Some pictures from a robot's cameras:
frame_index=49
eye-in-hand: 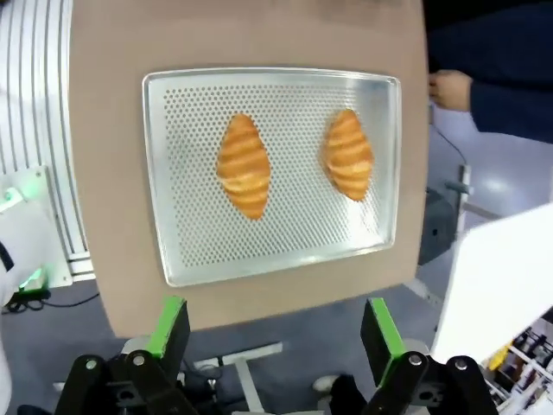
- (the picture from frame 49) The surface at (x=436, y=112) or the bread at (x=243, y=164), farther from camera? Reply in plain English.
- The surface at (x=436, y=112) is the more distant one.
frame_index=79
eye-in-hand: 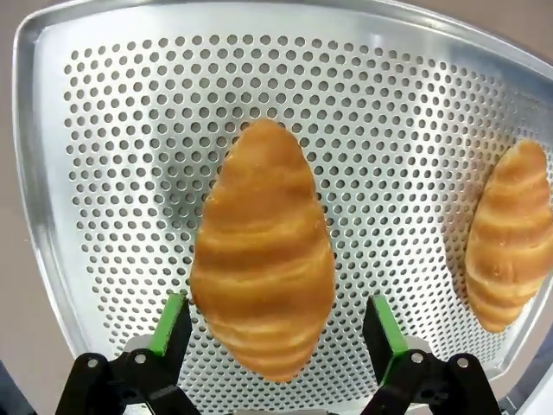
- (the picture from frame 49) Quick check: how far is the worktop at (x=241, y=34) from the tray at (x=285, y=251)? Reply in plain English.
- About 34.1cm apart.
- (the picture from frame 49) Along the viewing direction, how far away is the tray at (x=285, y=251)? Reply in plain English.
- Depth: 50.5cm.
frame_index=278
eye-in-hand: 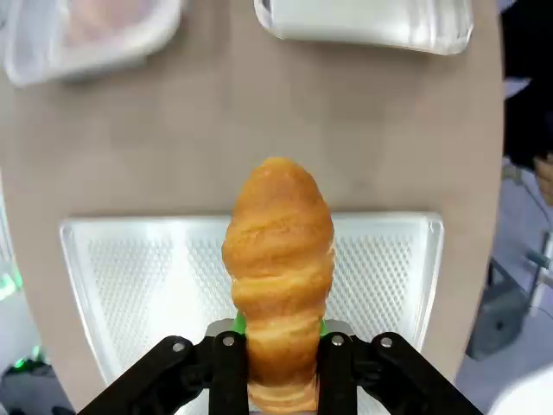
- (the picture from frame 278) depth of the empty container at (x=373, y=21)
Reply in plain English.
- 20.4cm or so.
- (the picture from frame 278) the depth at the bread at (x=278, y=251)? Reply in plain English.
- 10.0cm from the camera.
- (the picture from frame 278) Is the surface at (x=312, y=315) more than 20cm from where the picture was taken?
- no
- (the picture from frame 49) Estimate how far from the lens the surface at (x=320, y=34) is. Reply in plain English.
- The depth is 42.5cm.
